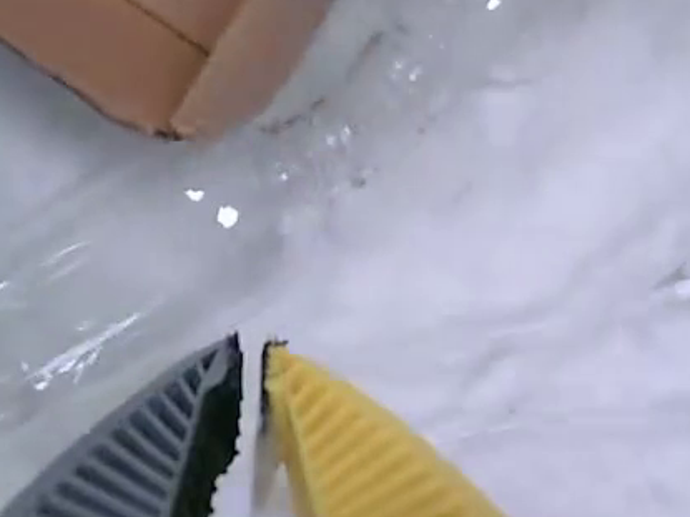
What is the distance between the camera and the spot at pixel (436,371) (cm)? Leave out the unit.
17.0
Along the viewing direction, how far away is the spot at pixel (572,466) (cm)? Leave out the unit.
17.2
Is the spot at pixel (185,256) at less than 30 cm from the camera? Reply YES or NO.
YES.
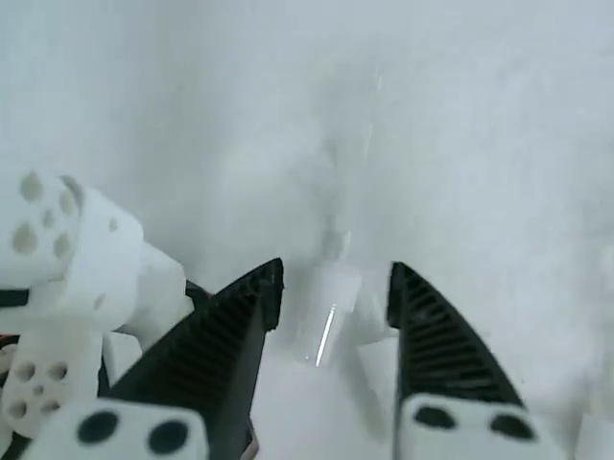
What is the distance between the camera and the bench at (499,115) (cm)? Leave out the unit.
24.5
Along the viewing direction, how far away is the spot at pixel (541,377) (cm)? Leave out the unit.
18.9
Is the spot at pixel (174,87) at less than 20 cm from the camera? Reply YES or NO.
NO.
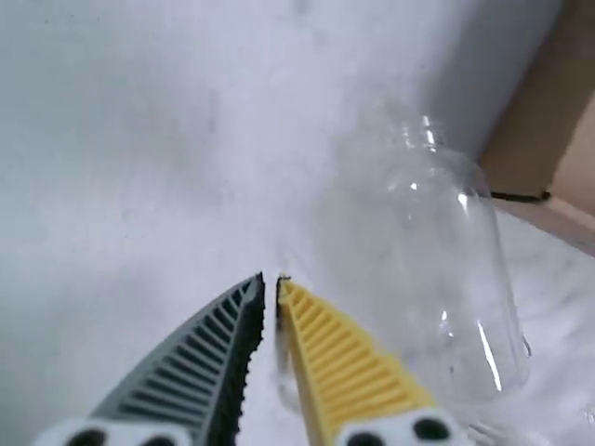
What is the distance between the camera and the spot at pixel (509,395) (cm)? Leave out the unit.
19.8
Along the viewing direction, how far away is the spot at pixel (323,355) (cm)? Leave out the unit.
10.2
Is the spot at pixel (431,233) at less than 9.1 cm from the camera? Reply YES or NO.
NO.
